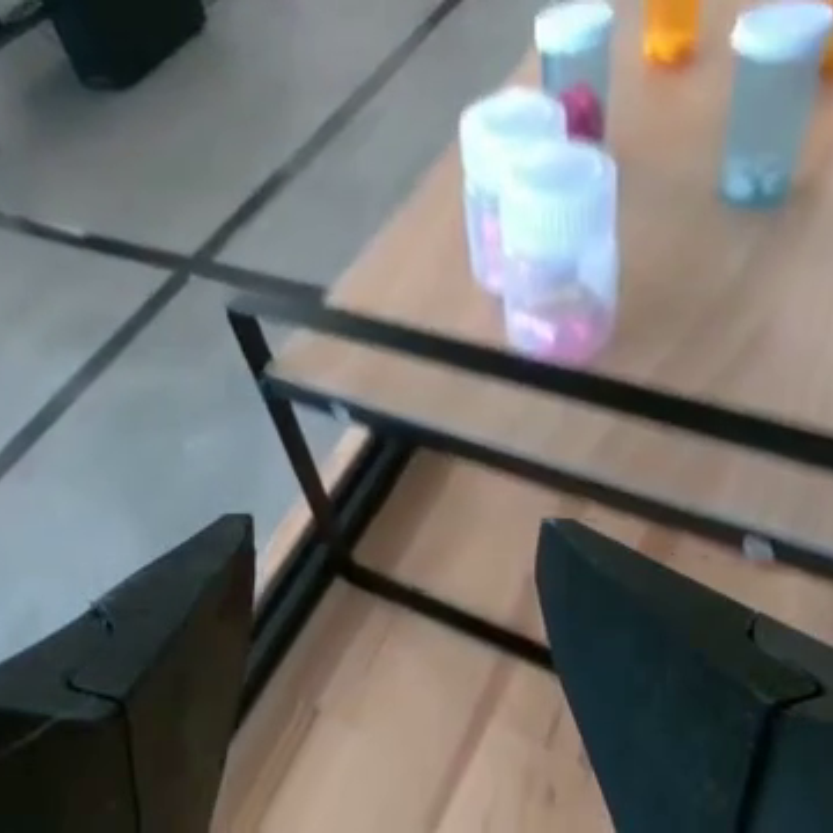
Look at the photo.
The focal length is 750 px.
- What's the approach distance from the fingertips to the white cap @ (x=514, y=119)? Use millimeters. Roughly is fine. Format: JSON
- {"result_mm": 150}
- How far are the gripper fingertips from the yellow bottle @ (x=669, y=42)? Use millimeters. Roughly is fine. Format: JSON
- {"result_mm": 323}
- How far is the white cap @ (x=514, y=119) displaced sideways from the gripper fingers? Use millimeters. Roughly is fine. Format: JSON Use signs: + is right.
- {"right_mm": 42}
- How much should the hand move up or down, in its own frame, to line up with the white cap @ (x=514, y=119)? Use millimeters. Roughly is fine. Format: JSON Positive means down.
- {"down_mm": -65}
